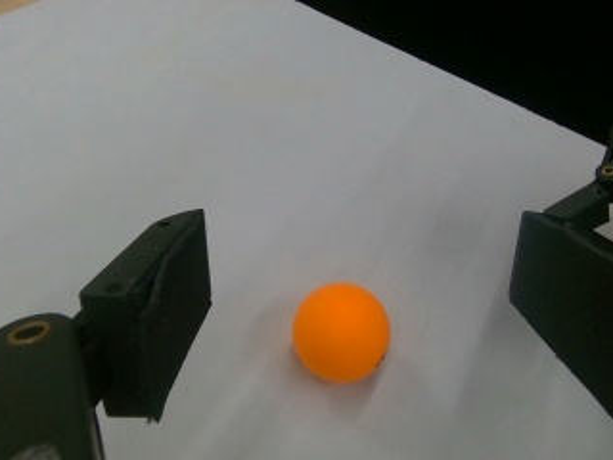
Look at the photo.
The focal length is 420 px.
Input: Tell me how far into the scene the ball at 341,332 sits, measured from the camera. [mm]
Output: 156mm
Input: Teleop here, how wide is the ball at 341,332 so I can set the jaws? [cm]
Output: 3.9cm
